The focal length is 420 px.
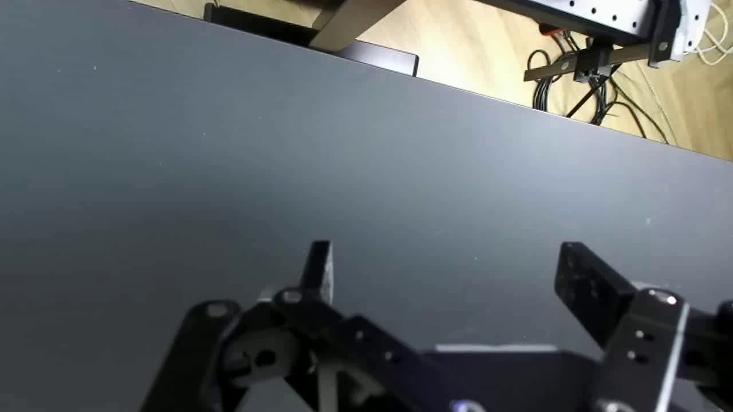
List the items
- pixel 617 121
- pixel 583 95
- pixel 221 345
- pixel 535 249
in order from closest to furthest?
pixel 221 345 < pixel 535 249 < pixel 583 95 < pixel 617 121

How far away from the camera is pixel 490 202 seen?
0.58 metres

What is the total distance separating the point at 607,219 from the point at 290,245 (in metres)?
0.48

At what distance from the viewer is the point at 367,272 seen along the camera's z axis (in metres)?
0.54

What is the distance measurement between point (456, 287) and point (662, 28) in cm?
52.3

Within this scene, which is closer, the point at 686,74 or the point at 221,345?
the point at 221,345

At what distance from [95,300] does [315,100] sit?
1.079 feet

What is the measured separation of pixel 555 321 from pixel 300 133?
1.556ft

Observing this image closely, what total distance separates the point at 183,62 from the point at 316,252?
0.39m

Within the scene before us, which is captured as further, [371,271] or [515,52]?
[515,52]

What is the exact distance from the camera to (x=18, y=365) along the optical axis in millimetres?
447

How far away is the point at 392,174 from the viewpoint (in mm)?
531

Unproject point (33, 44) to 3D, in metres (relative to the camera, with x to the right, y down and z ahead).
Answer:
(-0.323, -0.158, 0.406)

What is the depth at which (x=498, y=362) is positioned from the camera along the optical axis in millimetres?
93

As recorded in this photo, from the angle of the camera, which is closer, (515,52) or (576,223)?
(576,223)

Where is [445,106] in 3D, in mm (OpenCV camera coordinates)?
(99, -130, 540)

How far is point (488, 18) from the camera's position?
5.327ft

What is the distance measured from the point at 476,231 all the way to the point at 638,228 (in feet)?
0.94

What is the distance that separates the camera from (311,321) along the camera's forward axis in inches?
4.12

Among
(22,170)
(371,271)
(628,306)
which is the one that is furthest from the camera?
(371,271)

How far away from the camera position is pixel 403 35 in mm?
1534

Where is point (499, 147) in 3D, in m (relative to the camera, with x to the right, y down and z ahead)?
(0.178, -0.081, 0.569)

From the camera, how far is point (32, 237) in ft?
1.41
